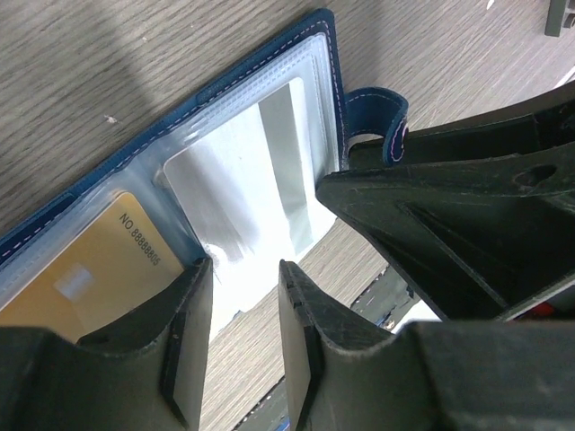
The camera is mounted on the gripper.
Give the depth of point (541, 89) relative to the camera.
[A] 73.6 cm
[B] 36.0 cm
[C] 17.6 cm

B

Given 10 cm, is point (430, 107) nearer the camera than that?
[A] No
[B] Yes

A

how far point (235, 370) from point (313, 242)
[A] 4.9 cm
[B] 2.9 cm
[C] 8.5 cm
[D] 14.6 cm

C

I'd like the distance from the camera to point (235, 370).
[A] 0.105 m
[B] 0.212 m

B

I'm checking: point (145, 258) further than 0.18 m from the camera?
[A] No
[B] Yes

A

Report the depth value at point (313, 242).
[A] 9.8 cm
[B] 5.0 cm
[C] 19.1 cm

C

